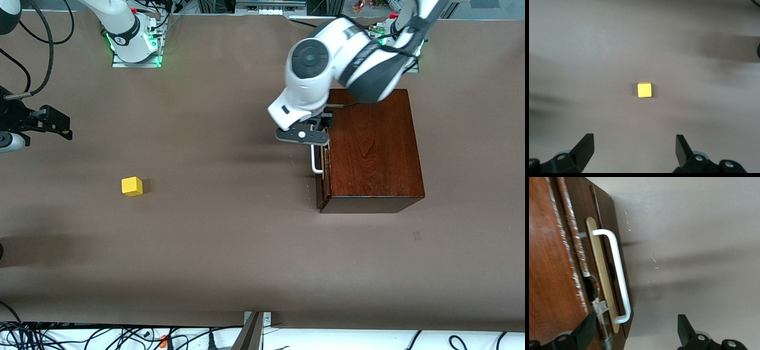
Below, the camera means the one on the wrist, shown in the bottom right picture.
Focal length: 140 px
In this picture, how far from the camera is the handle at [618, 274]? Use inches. 9.5 inches
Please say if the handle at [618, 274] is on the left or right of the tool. left
